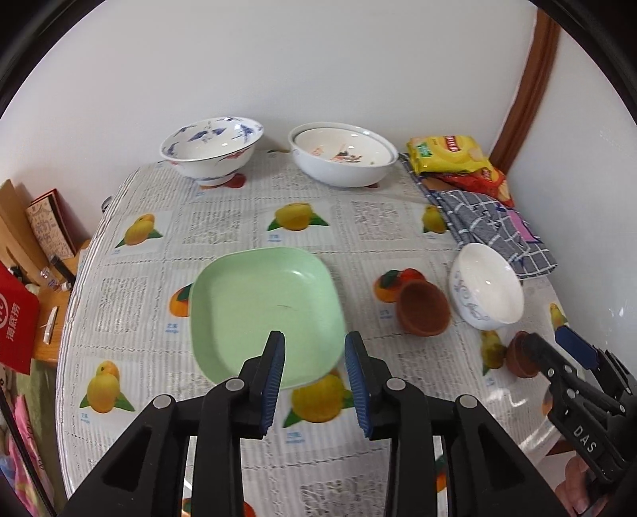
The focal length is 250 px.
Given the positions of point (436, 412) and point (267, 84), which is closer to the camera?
point (436, 412)

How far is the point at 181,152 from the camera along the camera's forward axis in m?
0.36

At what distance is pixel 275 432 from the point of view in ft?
0.63

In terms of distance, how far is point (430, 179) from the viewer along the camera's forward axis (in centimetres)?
46.1

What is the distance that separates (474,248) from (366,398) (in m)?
0.31

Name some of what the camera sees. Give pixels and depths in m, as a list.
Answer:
- green plates (263,306): 0.251 m
- table (223,239): 0.313 m
- blue-patterned bowl (211,149): 0.404 m

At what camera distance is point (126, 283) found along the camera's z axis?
10.04 inches

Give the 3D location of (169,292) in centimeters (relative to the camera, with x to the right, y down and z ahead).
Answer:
(-17.5, 1.9, 26.0)

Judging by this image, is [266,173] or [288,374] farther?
[266,173]

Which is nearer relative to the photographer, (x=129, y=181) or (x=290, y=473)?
(x=290, y=473)

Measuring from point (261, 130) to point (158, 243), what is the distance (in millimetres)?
249

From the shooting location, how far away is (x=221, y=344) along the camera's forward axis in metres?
0.23

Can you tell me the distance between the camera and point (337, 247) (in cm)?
32.8

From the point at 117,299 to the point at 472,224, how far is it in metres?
0.53

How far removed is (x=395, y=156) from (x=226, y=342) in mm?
391

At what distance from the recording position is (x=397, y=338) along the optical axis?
263 mm

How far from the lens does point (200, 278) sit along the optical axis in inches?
9.09

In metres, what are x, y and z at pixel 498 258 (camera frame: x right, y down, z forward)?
(0.269, -0.027, 0.283)
